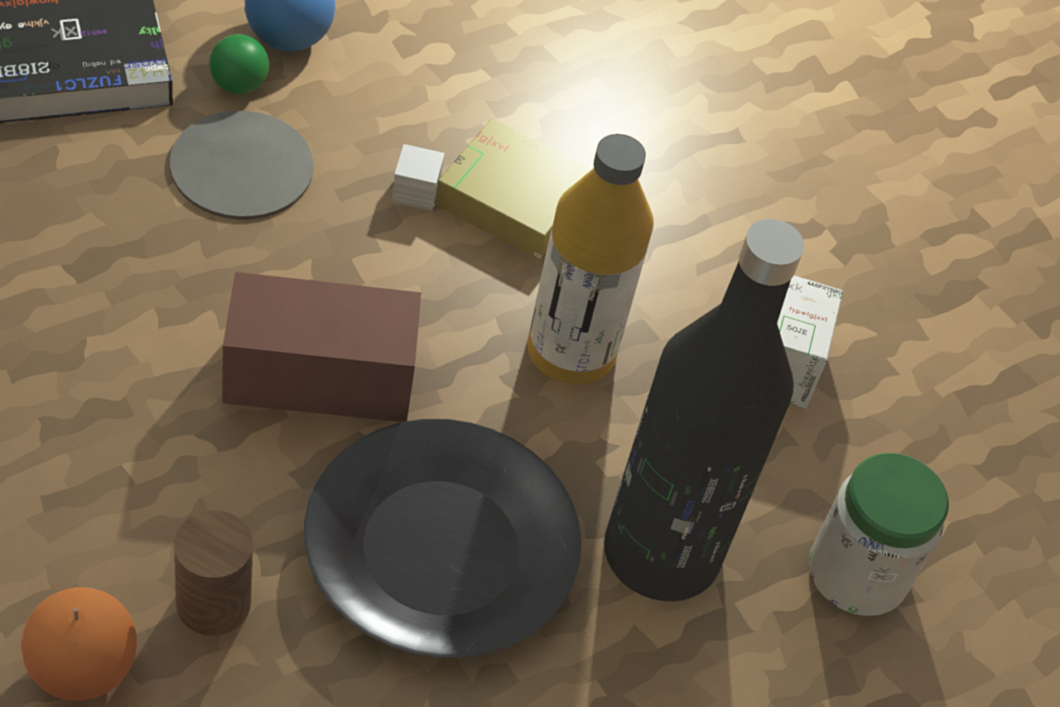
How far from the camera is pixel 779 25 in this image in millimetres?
1509

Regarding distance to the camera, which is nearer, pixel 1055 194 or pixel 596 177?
pixel 596 177

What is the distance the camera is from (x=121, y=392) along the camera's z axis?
3.988ft

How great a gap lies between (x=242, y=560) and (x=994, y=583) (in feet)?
1.584

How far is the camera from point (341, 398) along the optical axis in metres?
1.213

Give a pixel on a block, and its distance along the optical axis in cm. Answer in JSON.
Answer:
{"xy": [417, 177], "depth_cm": 132.1}

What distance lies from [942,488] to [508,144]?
1.347 feet

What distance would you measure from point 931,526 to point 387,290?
0.369 meters

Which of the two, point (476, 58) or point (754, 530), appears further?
point (476, 58)

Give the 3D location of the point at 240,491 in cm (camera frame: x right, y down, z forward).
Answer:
(-18.0, 8.6, 118.3)

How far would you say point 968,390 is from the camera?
1310 mm

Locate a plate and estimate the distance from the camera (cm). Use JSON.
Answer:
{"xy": [442, 537], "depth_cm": 117.8}

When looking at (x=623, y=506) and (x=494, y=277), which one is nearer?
(x=623, y=506)

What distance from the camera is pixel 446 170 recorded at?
4.368 feet

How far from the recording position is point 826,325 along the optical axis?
1.254m

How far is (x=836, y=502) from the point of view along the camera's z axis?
3.768ft

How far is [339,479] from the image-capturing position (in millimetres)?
1178

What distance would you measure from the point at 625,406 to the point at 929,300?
0.251 meters

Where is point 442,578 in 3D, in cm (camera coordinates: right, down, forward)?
(-5.3, 13.7, 116.1)
